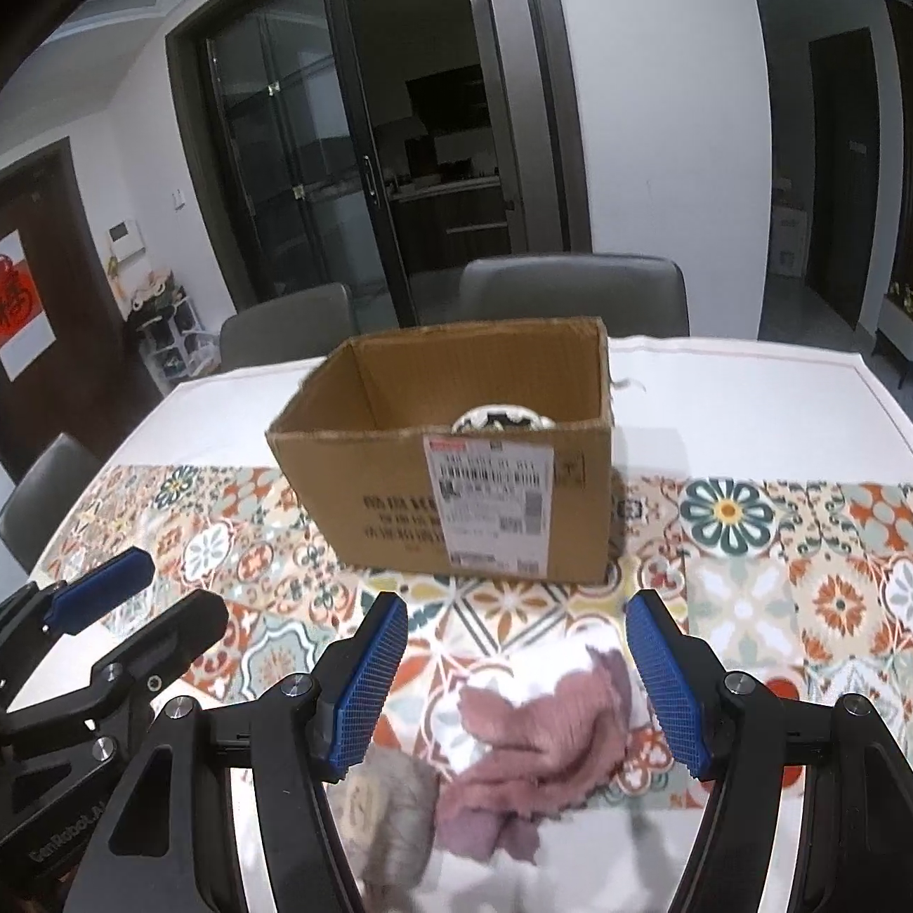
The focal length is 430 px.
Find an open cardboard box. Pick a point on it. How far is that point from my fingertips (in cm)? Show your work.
Where the fingertips would meet: pixel (519, 603), depth: about 12.9 cm
Open cardboard box: pixel (454, 484), depth: about 26.1 cm
Forward = object depth - fingertip depth = 26.1 - 12.9 = 13.2 cm
Right of the fingertips: about -3.9 cm
Down from the fingertips: about -3.6 cm
Total distance = sqrt(forward^2 + right^2 + down^2) = sqrt(13.2^2 + (-3.9)^2 + (-3.6)^2) = 14.2 cm
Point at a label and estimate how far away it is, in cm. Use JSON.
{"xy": [362, 807], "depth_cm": 20.2}
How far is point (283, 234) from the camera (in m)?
1.425
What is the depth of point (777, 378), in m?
0.491
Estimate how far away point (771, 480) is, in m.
0.372
